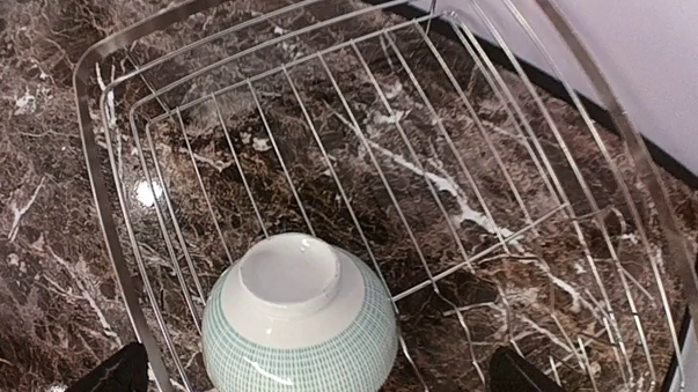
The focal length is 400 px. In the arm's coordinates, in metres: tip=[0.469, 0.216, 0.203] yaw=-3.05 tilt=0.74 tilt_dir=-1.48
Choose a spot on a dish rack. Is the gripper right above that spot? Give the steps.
Dish rack: pixel (362, 127)
Going straight down, the gripper lands at: (317, 341)
Offset right in the image: about 0.037 m
Offset up in the image: about 0.149 m
Image right, in the arm's axes = (cos(yaw), sin(yaw)) = (cos(-3.05), sin(-3.05)) = (-0.996, -0.091)
Image up, in the arm's axes = (-sin(yaw), cos(yaw)) = (0.091, -0.996)
Move = offset right * image right + offset up * image up = 0.037 * (-0.996, -0.091) + 0.149 * (0.091, -0.996) = (-0.023, -0.152) m
New position = tip + move = (0.469, 0.216) + (-0.023, -0.152) = (0.446, 0.064) m
Length of the move = sqrt((-0.023)^2 + (-0.152)^2) = 0.154 m
Lined up (within 0.02 m)? 0.154 >= 0.02, so no
